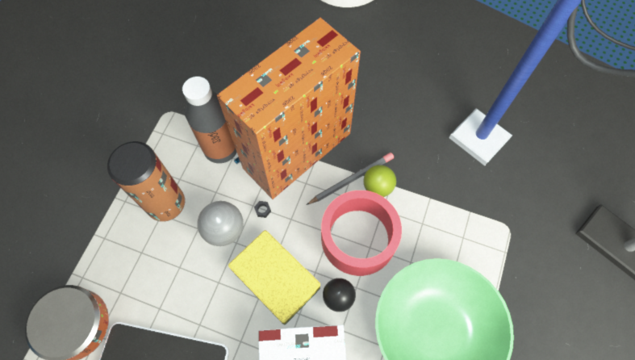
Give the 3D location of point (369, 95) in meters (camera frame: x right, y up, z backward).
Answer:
(0.077, 0.124, -0.717)

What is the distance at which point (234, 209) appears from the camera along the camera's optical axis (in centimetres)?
60.1

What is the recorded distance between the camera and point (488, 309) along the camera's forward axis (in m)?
0.576

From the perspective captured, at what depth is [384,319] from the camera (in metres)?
0.569

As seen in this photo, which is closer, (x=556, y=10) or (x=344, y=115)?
(x=556, y=10)

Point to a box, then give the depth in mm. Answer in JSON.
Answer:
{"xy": [293, 106], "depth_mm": 498}

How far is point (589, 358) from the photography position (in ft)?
1.894

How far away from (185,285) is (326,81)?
0.309 m

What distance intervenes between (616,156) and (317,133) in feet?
1.380

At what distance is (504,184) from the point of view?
2.174ft

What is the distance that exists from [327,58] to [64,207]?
40.8cm

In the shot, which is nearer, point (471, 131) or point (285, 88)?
point (285, 88)

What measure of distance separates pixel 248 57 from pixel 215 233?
0.974 ft

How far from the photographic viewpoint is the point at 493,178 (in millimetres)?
666

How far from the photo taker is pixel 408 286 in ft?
1.940

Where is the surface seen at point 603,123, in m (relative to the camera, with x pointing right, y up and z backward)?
(0.408, 0.081, -0.698)

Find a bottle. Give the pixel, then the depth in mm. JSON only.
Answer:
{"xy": [207, 121], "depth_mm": 574}

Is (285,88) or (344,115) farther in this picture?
(344,115)

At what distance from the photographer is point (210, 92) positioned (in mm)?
555

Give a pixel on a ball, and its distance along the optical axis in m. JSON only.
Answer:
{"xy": [339, 295], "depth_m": 0.566}
